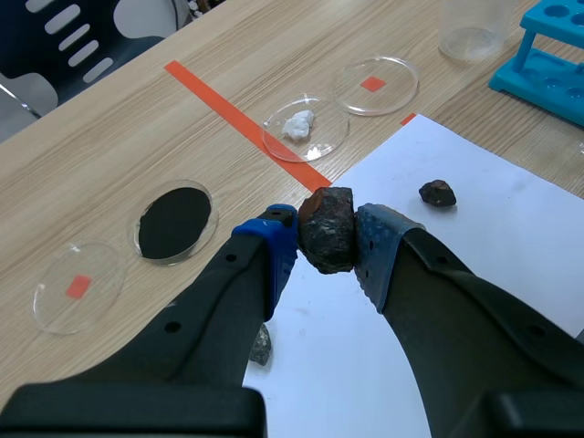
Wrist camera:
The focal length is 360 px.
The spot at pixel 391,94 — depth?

roughly 15.0 in

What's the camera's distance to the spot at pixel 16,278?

roughly 13.8 in

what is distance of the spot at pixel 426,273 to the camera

roughly 3.8 in

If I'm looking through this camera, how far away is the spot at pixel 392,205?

roughly 12.2 in

